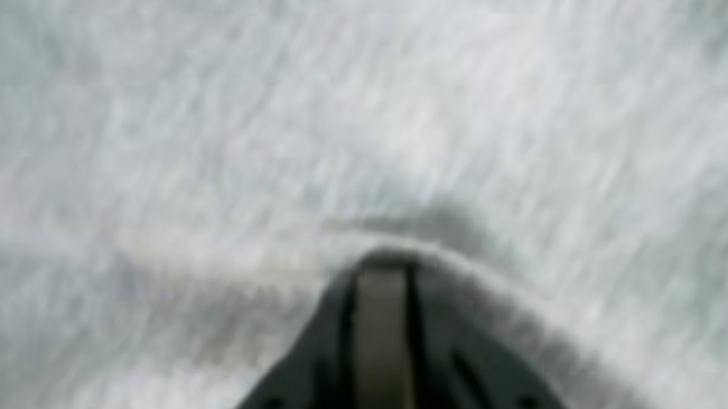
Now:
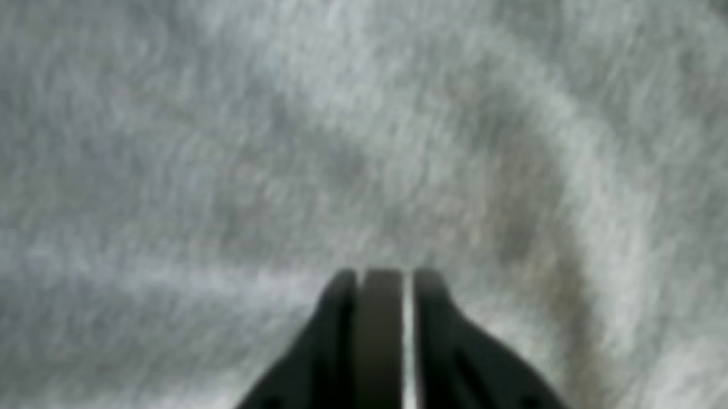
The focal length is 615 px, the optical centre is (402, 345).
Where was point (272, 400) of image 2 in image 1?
on the gripper
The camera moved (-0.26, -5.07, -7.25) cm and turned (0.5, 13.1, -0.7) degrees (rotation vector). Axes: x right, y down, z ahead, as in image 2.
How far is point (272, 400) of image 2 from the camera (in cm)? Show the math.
In image 1: it moves with the camera, so can't triangulate
Depth ≈ 8.5 cm
